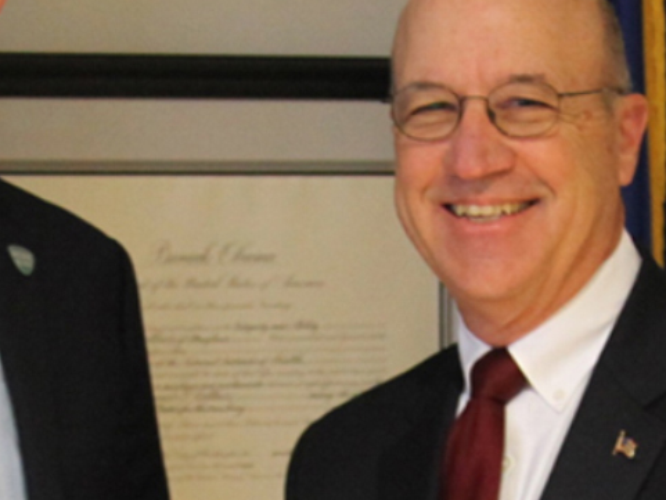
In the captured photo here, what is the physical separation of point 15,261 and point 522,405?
1.87 ft

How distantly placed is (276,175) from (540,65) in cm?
95

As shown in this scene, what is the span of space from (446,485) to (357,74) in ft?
3.43

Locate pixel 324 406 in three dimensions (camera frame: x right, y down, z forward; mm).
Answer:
(-13, 233, 2734)

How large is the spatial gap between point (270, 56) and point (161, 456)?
2.78 feet

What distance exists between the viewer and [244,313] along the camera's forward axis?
8.91 feet

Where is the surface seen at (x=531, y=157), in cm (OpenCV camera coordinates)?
(19, -9, 181)

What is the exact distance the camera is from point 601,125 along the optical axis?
1.85 metres

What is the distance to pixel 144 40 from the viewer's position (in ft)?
8.97

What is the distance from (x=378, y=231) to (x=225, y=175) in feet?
0.81

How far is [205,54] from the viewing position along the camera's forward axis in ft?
8.93

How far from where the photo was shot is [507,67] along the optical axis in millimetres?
1824

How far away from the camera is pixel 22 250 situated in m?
1.99

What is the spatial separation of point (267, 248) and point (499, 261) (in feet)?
3.14

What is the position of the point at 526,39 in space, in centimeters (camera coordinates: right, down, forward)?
(19, -21, 182)

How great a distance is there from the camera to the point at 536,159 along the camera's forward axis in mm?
1807

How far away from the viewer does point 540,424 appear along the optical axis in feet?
5.92

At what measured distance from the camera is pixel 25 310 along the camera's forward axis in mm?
1945
